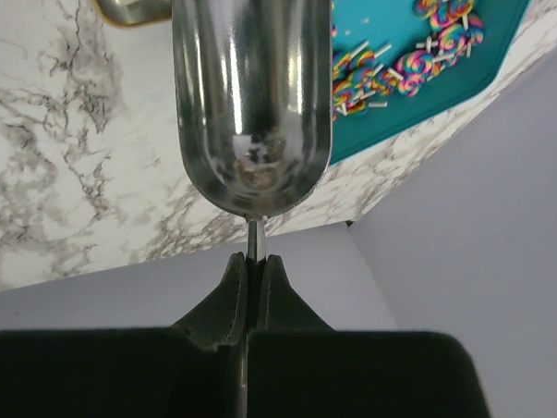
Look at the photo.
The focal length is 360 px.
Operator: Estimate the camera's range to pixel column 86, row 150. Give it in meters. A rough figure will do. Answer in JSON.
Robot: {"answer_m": 0.29}
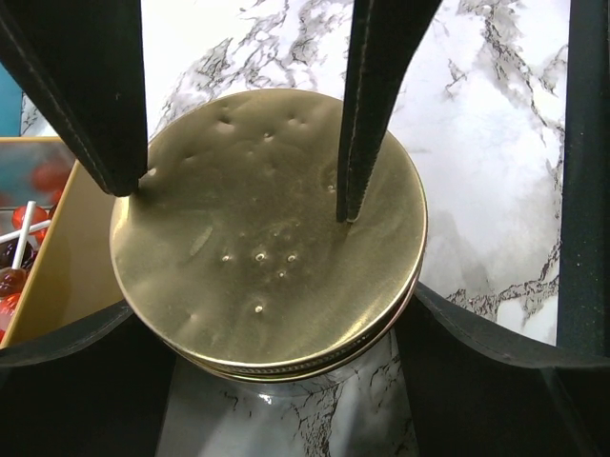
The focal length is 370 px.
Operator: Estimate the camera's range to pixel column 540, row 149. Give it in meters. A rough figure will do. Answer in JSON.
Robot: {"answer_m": 0.19}
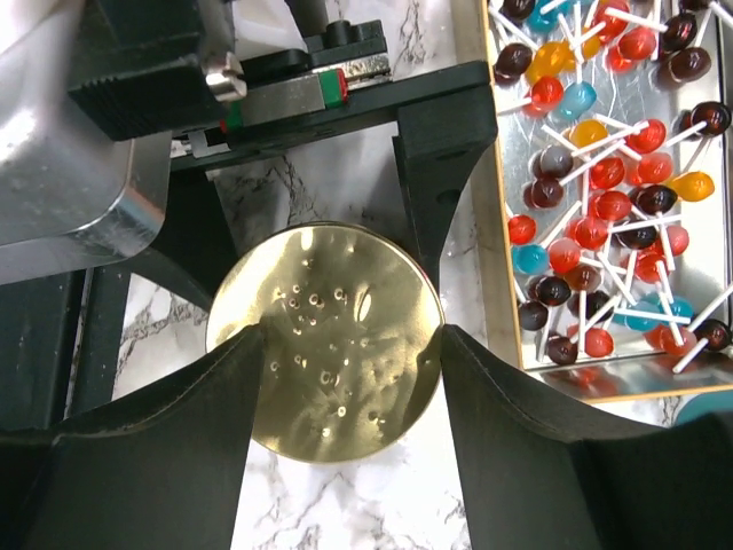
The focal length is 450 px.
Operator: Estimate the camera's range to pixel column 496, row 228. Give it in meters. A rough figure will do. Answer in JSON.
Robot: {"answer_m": 0.18}
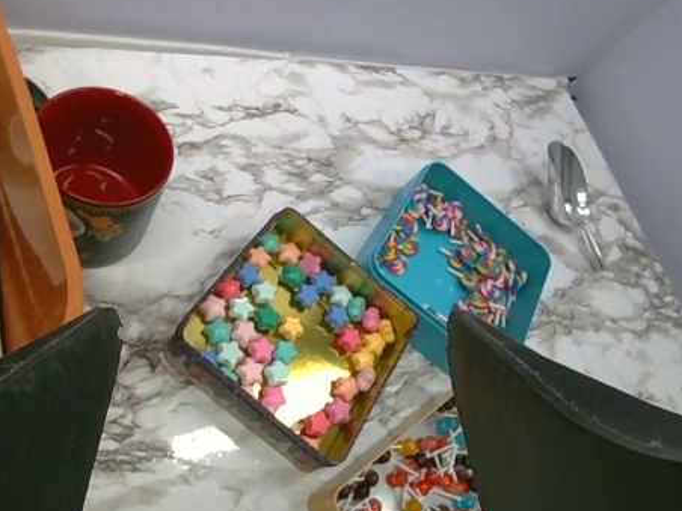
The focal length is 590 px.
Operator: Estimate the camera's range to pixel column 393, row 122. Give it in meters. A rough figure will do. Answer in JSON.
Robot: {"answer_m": 0.75}
